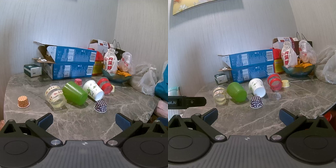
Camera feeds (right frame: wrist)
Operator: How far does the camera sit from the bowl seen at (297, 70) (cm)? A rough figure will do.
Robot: 51 cm.
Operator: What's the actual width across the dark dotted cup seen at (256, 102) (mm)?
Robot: 42 mm.
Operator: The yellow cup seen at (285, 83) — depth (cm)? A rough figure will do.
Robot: 45 cm.
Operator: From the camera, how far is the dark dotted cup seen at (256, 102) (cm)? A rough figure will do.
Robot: 33 cm.
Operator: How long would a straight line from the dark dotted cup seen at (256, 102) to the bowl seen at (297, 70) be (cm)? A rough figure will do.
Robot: 36 cm.
